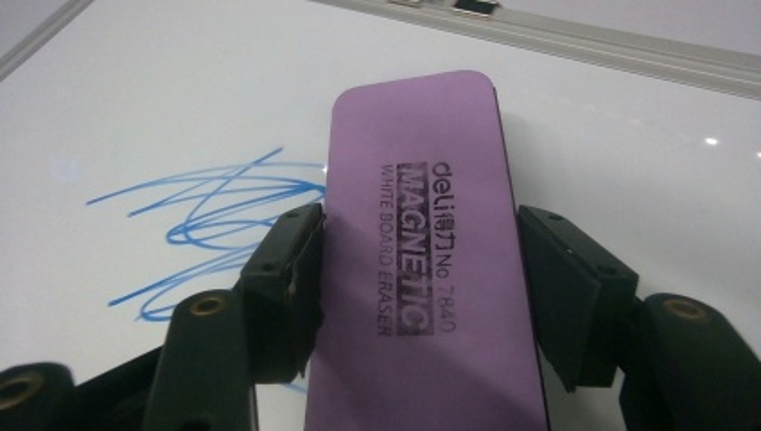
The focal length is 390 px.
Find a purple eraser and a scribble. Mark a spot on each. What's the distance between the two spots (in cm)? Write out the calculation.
Purple eraser: at (426, 363), depth ~ 7.5 cm
Scribble: at (236, 196), depth ~ 15.2 cm
Gap in the image plane ~ 7.4 cm
Depth gap = 15.2 - 7.5 = 7.7 cm
Total distance = sqrt(gap in the image plane**2 + depth gap**2) = sqrt(7.4**2 + 7.7**2) = 10.7 cm
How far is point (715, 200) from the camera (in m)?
0.114
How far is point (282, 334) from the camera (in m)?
0.070
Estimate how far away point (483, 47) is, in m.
0.159
